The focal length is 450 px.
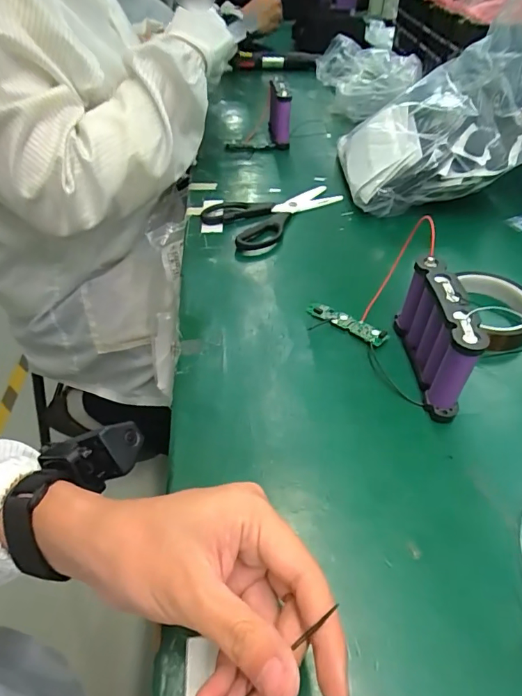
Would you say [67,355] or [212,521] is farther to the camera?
[67,355]

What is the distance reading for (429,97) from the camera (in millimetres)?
565

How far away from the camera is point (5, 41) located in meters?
0.439

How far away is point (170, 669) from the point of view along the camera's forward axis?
9.30 inches

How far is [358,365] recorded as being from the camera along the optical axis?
1.302 ft

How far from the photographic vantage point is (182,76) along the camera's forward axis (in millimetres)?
547

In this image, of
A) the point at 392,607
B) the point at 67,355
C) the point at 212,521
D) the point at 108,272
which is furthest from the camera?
the point at 67,355

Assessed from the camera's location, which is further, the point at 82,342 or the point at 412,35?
the point at 412,35

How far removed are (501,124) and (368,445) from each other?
0.524 m

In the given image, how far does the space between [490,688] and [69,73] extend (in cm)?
67.4

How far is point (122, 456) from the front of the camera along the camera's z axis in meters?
0.291

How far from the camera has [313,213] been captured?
591mm

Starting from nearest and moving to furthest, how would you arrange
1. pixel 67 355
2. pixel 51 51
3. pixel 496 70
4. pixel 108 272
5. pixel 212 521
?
1. pixel 212 521
2. pixel 51 51
3. pixel 496 70
4. pixel 108 272
5. pixel 67 355

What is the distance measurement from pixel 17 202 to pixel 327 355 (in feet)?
1.298

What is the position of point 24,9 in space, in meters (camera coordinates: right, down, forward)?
(-0.249, -0.357, 0.472)

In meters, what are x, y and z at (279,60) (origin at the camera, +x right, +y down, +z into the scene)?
(0.048, -0.753, 1.174)

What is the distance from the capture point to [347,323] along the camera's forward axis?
1.399 ft

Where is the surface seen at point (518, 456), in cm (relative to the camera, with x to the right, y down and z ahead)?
(19.3, 8.1, 33.6)

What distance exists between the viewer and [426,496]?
12.15 inches

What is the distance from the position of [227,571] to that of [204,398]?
0.553ft

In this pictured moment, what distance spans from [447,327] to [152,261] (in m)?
0.491

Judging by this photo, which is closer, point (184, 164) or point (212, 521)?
point (212, 521)

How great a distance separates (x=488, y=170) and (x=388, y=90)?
12.81 inches
